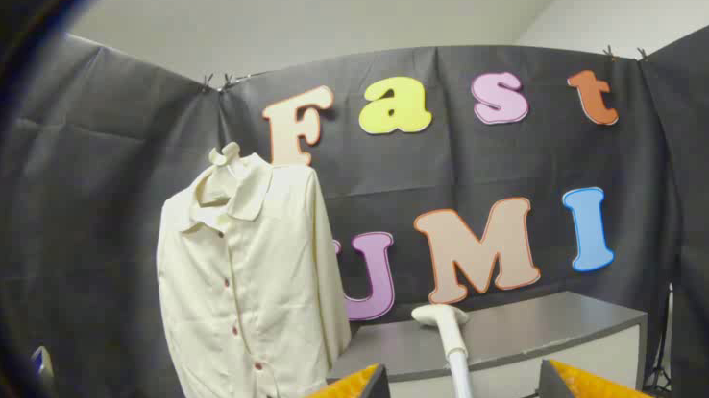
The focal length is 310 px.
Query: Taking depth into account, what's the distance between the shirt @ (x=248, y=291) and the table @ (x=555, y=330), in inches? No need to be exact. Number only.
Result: 21
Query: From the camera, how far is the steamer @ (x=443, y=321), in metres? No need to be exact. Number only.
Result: 0.48
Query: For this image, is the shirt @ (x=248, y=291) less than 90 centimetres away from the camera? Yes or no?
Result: yes
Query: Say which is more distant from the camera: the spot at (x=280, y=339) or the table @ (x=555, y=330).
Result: spot at (x=280, y=339)
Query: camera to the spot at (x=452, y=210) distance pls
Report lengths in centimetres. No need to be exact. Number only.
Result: 85
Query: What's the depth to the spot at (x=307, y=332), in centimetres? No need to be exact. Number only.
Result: 47
